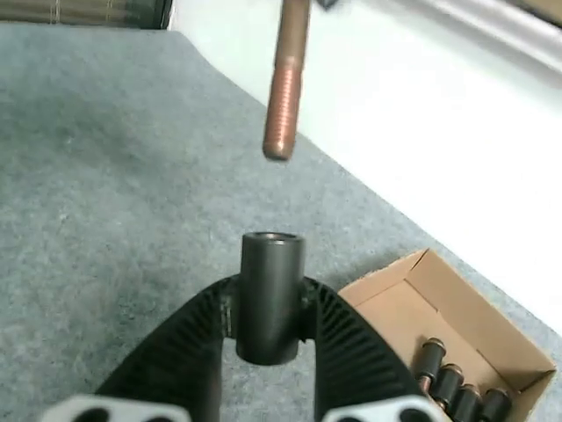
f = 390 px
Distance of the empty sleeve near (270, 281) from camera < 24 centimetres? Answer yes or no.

yes

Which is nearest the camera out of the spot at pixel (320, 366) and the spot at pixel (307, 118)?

the spot at pixel (320, 366)

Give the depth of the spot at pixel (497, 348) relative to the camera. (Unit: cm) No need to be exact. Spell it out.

thirty-eight centimetres

